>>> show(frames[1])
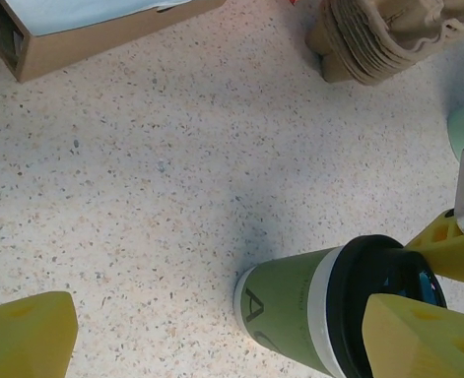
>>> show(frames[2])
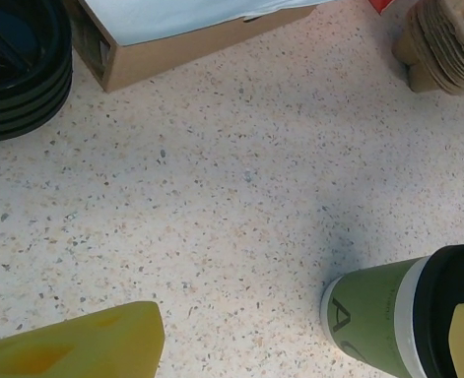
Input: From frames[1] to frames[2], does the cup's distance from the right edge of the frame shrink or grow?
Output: shrink
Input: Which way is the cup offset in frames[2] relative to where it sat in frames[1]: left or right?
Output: right
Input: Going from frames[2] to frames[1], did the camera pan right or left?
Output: right
